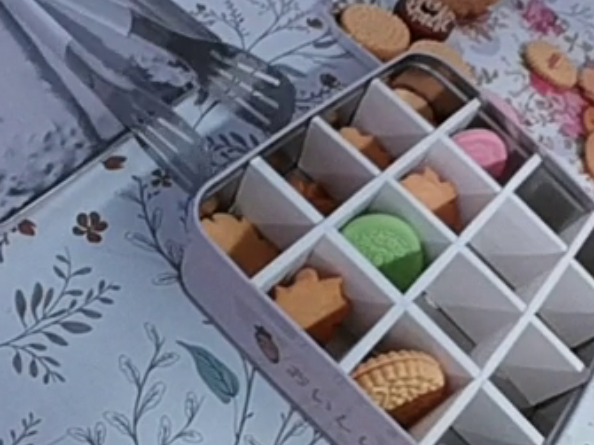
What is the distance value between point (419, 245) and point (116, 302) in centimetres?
14.0

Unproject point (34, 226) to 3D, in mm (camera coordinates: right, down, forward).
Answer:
(-125, 0, 271)

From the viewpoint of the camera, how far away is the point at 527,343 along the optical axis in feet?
0.869

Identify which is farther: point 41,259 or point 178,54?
point 178,54

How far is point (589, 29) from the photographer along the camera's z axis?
0.508 meters

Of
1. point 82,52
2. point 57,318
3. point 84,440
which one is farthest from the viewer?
point 82,52

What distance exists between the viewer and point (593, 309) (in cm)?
28.1

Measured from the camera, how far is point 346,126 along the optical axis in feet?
1.059

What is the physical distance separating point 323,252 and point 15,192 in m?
0.154

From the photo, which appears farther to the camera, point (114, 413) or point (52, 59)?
point (52, 59)

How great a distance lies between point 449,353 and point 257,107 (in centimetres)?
18.0

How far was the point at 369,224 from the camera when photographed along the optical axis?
273 millimetres

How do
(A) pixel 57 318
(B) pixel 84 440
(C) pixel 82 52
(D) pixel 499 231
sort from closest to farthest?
(B) pixel 84 440 < (A) pixel 57 318 < (D) pixel 499 231 < (C) pixel 82 52

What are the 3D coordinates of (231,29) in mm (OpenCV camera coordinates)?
(-42, -123, 371)

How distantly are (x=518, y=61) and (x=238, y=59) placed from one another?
221 millimetres

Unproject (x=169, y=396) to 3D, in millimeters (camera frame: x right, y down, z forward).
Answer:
(-55, 74, 249)

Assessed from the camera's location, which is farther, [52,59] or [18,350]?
[52,59]

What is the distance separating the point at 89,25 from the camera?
34.1cm

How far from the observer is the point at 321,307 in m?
0.251

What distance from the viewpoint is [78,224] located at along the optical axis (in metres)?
0.278

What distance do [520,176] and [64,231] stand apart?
23.1 centimetres

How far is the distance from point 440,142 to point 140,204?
0.502 feet

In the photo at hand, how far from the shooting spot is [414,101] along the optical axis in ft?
1.087
